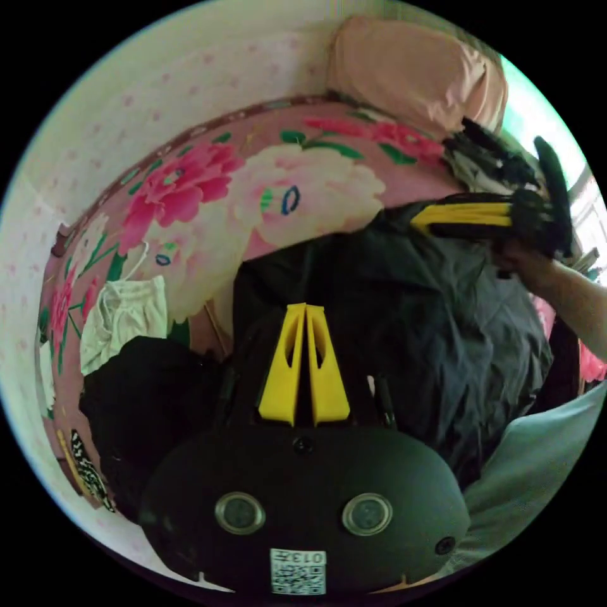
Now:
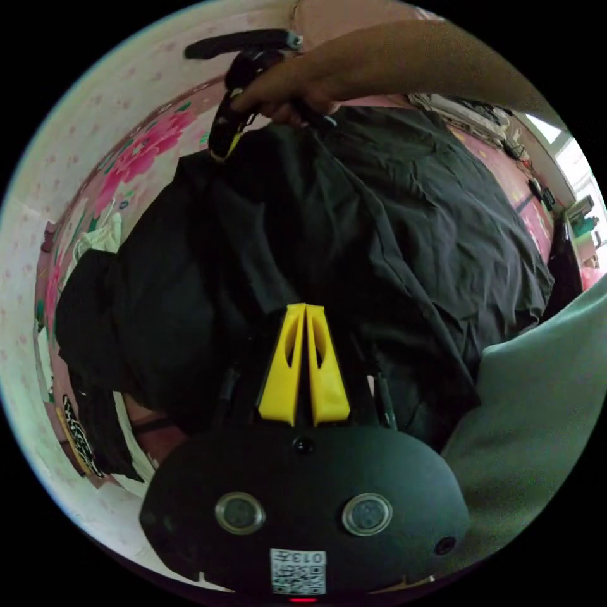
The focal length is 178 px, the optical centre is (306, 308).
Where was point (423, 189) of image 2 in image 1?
[478, 319]
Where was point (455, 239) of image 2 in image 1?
[491, 362]
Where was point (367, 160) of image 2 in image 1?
[443, 290]
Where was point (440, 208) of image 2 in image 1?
[486, 336]
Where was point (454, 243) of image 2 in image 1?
[490, 365]
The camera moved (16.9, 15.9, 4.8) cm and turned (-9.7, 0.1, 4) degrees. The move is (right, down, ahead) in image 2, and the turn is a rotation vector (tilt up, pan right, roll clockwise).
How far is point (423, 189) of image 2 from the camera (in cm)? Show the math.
In image 1: (478, 319)
Lens distortion: too large to triangulate
Depth ≈ 22.8 cm
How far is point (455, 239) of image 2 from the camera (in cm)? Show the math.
In image 1: (491, 362)
Lens distortion: too large to triangulate
Depth ≈ 21.8 cm
